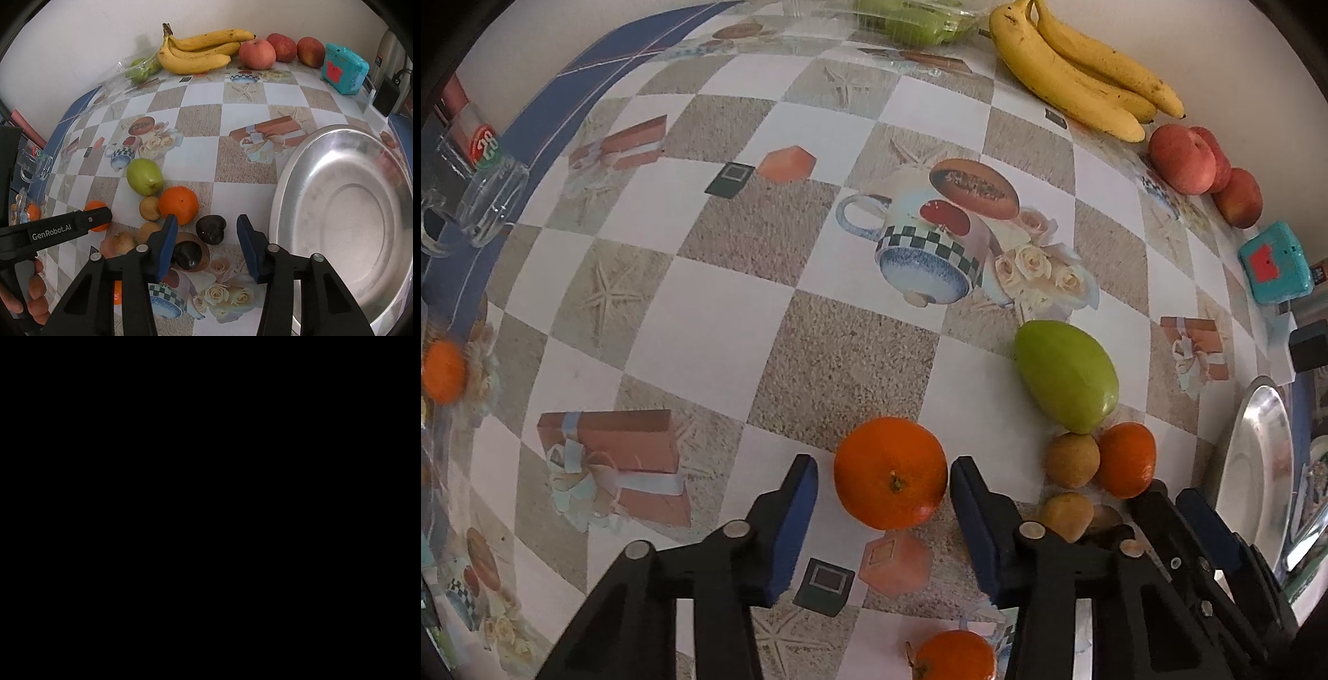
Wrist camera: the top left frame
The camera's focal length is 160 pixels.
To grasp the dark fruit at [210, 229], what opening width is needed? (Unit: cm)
Close to 2.5 cm.
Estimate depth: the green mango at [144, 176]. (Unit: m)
Roughly 0.150 m from the viewpoint.
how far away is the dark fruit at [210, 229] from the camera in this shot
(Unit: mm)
The dark fruit at [210, 229] sits about 128 mm away.
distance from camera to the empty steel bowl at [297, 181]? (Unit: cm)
That's 12.8 cm.
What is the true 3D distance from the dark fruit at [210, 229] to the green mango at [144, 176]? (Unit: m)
They're about 0.082 m apart.
